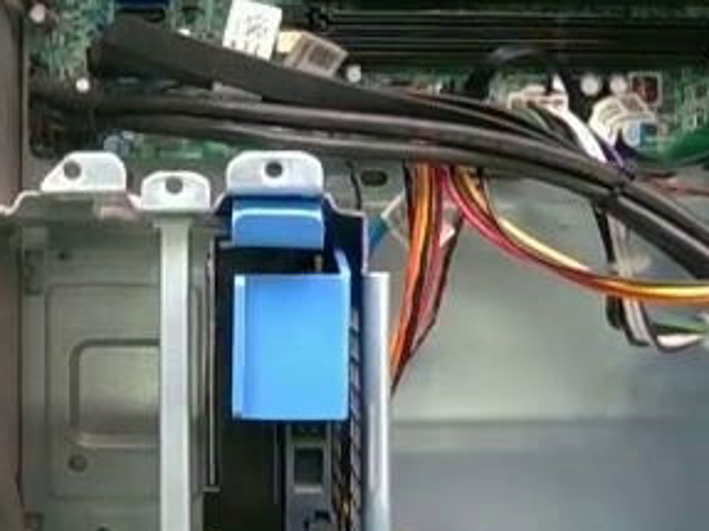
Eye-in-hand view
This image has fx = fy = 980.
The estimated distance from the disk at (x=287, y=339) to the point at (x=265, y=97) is 4 inches.
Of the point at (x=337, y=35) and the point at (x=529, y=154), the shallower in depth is the point at (x=529, y=154).
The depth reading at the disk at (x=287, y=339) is 7 inches.
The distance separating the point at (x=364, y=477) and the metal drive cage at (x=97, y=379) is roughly 6 inches.
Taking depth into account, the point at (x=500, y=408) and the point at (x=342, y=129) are 5 inches apart.
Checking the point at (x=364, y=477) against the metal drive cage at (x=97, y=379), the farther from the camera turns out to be the metal drive cage at (x=97, y=379).
